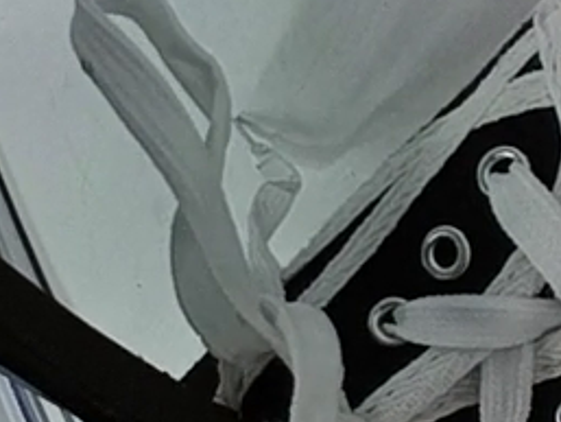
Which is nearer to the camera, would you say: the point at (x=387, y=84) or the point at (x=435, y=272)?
The point at (x=435, y=272) is nearer the lens.

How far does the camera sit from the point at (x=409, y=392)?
The point at (x=409, y=392) sits about 11.7 cm away.

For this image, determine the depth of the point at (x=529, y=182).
About 10.8 cm.

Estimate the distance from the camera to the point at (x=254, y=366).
The depth is 12.7 cm.

